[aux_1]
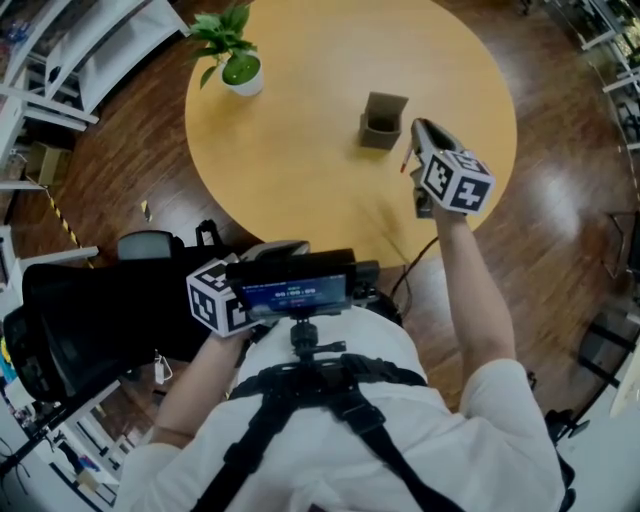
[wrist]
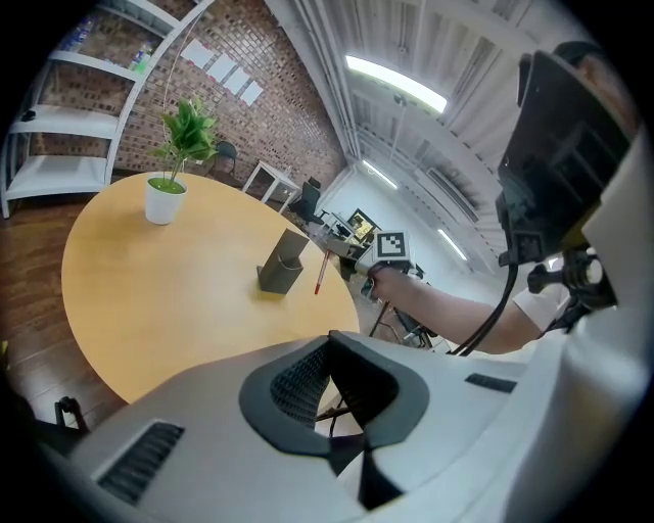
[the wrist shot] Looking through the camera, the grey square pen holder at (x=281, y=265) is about 0.4 m away.
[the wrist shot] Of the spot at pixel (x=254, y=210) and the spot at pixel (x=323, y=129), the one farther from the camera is the spot at pixel (x=323, y=129).
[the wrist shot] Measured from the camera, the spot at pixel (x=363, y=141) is 3.1 m away.
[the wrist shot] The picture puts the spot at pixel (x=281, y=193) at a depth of 3.5 m.
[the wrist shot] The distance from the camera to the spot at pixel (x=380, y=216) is 4.4 m.
